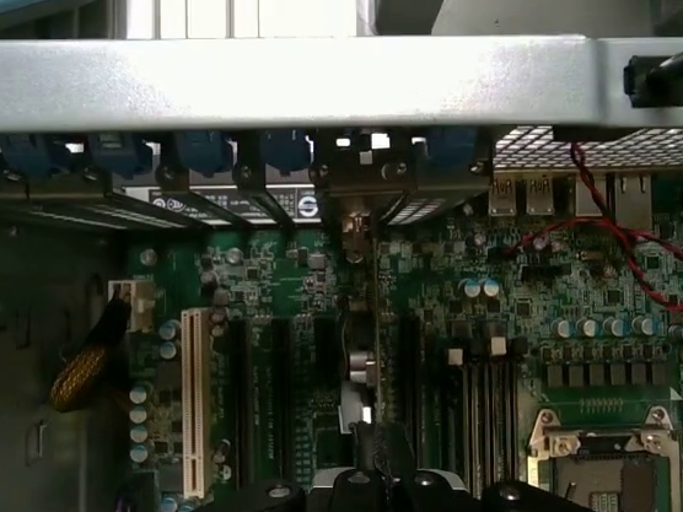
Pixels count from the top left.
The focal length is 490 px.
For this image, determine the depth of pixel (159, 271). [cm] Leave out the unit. 23.6
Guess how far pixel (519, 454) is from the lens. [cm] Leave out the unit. 23.5
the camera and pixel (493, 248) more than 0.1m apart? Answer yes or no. Yes
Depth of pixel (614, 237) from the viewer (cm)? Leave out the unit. 24.1
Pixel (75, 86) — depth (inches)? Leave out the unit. 3.4
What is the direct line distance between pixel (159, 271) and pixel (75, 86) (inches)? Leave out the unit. 6.3
